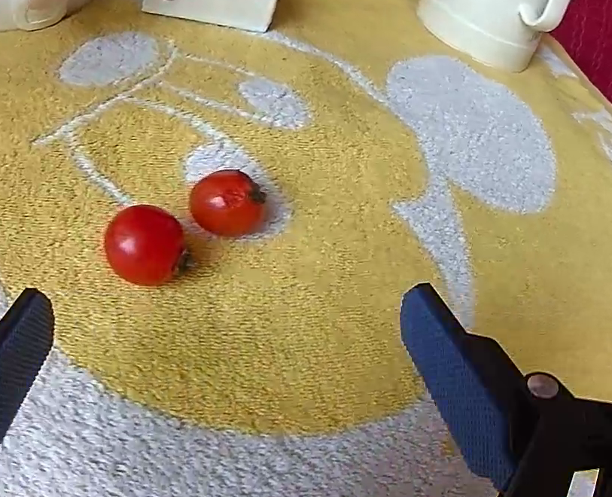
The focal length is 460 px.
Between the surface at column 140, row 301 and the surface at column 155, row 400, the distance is 1.5 in.
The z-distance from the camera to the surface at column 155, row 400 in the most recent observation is 5.6 in.
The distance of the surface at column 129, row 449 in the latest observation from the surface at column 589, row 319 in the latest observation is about 8.9 in.
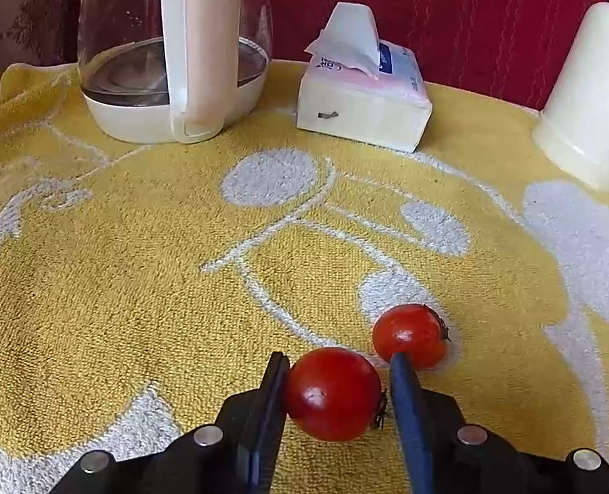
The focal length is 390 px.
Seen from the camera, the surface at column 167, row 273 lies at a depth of 6.6 in.
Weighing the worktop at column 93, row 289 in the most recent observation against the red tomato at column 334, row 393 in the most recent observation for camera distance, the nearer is the red tomato.
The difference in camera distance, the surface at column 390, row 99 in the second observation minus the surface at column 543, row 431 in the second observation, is 4.6 in.
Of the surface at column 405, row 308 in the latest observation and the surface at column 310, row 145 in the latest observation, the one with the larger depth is the surface at column 310, row 145 in the latest observation.
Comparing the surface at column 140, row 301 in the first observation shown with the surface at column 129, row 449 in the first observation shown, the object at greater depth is the surface at column 140, row 301 in the first observation shown.
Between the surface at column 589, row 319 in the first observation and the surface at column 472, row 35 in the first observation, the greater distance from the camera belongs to the surface at column 472, row 35 in the first observation.
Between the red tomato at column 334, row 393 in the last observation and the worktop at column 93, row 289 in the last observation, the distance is 4.6 in.
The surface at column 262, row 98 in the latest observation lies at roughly 11.9 in from the camera.
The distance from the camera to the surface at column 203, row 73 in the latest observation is 6.9 in.
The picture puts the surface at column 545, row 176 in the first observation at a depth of 11.1 in.
